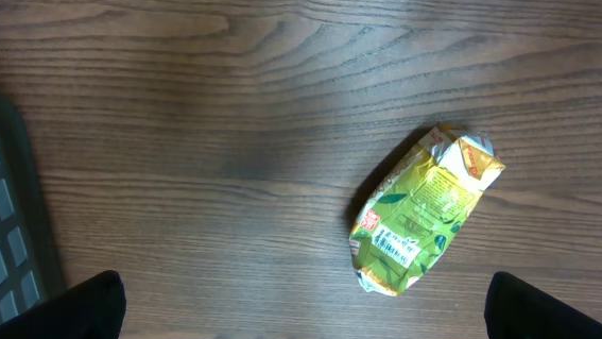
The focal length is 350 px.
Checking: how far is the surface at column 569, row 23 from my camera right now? 9.7 inches
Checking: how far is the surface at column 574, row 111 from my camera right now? 10.5 inches
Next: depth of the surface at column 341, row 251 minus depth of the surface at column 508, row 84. 1.9 inches
